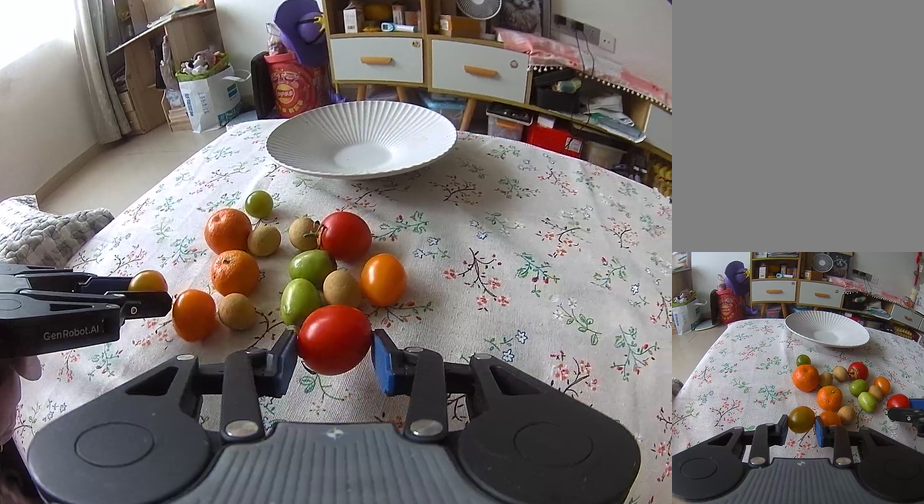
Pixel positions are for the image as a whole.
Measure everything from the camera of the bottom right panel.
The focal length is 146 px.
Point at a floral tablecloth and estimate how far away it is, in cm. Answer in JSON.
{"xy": [743, 376], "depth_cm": 23.7}
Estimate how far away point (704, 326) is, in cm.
106.5
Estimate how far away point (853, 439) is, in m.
0.090
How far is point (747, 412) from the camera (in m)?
0.190
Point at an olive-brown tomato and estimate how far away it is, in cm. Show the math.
Location: (801, 419)
Edges: (801, 406), (801, 433)
Span in the image = 433 - 406 = 27 px
True span: about 2.8 cm
Depth = focal length * true span / span in the image = 146 * 2.8 / 27 = 15.1 cm
